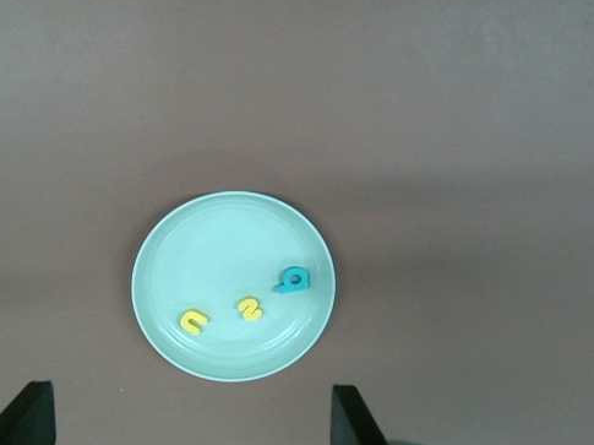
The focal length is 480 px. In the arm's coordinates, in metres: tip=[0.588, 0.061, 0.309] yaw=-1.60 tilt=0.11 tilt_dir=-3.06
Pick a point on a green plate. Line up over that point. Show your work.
Green plate: pixel (201, 238)
Going straight down, the gripper lands at: (210, 215)
Offset right in the image ≈ -0.009 m
Offset up in the image ≈ -0.023 m
Image right, in the arm's axes = (cos(yaw), sin(yaw)) = (cos(-1.60), sin(-1.60)) = (-0.029, -1.000)
Image up, in the arm's axes = (-sin(yaw), cos(yaw)) = (1.000, -0.029)
Move = offset right * image right + offset up * image up = -0.009 * (-0.029, -1.000) + (-0.023) * (1.000, -0.029) = (-0.023, 0.010) m
New position = tip + move = (0.588, 0.061) + (-0.023, 0.010) = (0.565, 0.071) m
Distance to move = sqrt((-0.023)^2 + 0.010^2) = 0.025 m
Lined up already (within 0.02 m)? 0.025 >= 0.02, so no
